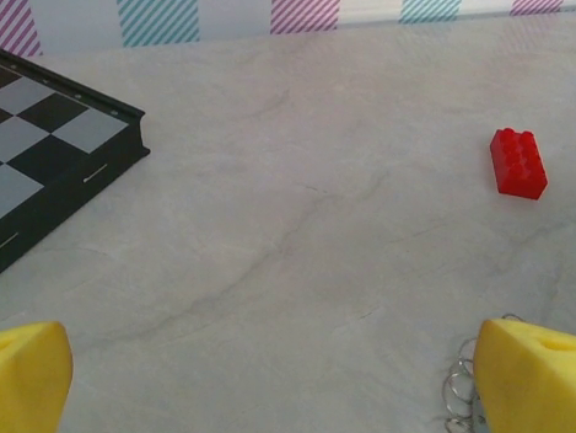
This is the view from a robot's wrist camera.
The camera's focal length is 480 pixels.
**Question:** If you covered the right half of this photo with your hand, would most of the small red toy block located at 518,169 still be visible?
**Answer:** No.

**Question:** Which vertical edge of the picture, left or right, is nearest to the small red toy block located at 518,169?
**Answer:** Right.

